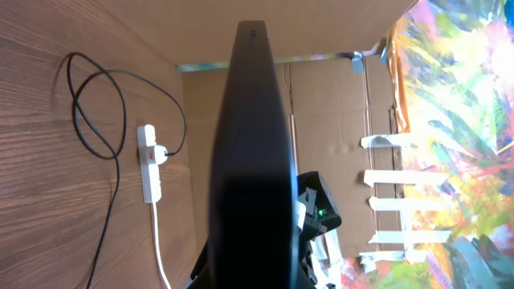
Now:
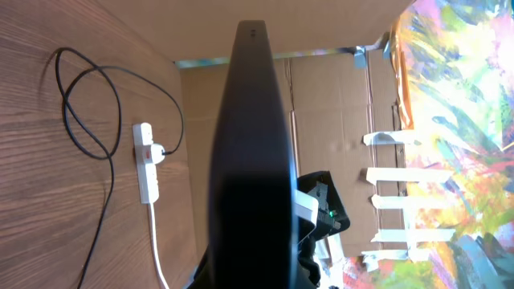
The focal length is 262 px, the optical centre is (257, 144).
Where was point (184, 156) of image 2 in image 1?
[185, 158]
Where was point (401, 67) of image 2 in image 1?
[398, 72]
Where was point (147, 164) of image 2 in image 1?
[150, 165]
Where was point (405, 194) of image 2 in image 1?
[402, 196]
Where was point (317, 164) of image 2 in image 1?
[316, 166]
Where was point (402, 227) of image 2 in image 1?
[399, 229]
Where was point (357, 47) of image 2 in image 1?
[355, 53]
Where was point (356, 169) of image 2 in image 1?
[354, 172]
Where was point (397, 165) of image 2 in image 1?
[394, 168]
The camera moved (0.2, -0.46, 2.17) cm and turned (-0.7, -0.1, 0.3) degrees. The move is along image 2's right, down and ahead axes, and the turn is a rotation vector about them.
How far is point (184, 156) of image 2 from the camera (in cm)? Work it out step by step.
In image 1: (185, 158)
Lens distortion: small
Corrected for the turn = (185, 158) rotated by (0.7, 0.1, -0.3) degrees = (186, 155)
Shift in x = 186 − 184 = 2 px, too small to triangulate
Depth by eye ≈ 103.3 cm
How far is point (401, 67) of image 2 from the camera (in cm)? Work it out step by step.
In image 1: (398, 72)
Lens distortion: small
Corrected for the turn = (398, 72) rotated by (0.7, 0.1, -0.3) degrees = (399, 68)
Shift in x = 399 − 401 = -2 px, too small to triangulate
Depth by eye ≈ 102.5 cm
